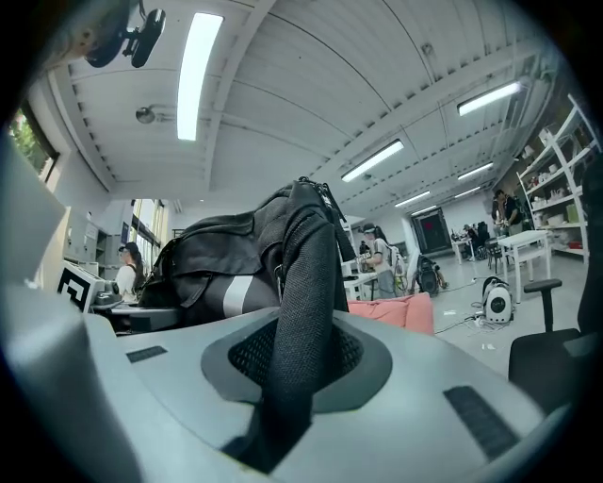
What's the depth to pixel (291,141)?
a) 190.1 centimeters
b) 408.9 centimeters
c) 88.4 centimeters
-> a
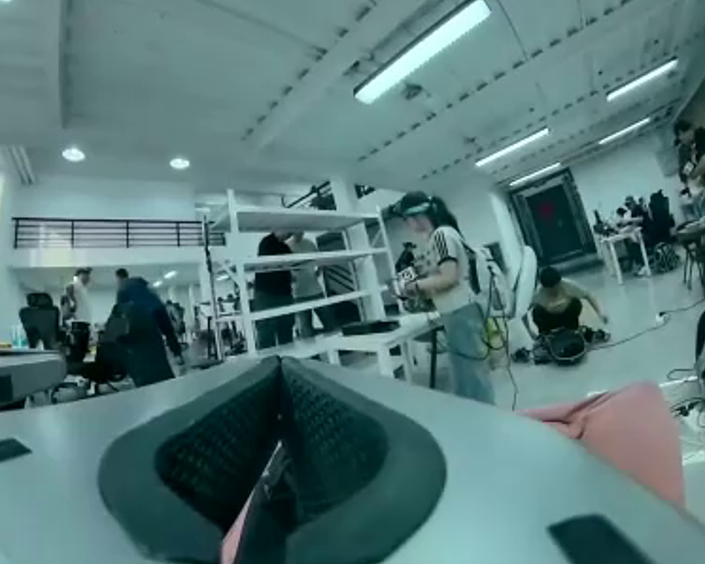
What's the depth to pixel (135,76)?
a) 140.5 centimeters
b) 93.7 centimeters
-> a
